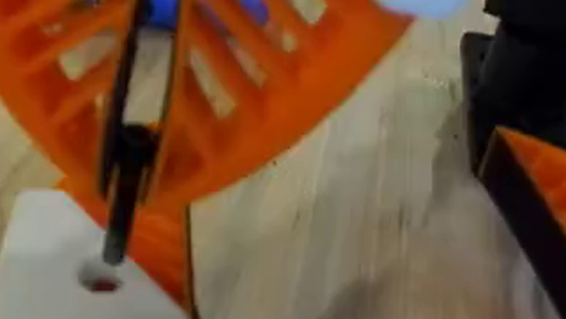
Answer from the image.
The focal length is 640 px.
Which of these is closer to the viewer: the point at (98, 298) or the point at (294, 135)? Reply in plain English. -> The point at (98, 298) is closer to the camera.
